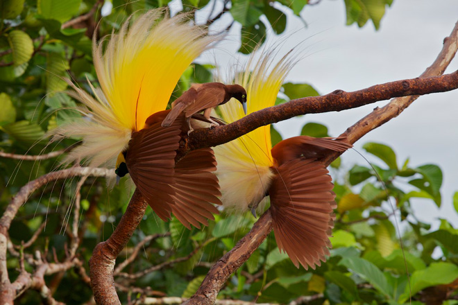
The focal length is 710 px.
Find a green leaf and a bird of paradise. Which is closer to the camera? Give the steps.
Green leaf: pixel (368, 273), depth ≈ 164.6 cm
Bird of paradise: pixel (139, 117), depth ≈ 101.4 cm
Compare the depths: 101.4 < 164.6
Closer: bird of paradise
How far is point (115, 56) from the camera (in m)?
1.06
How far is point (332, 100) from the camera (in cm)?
93.8
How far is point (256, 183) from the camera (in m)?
1.10
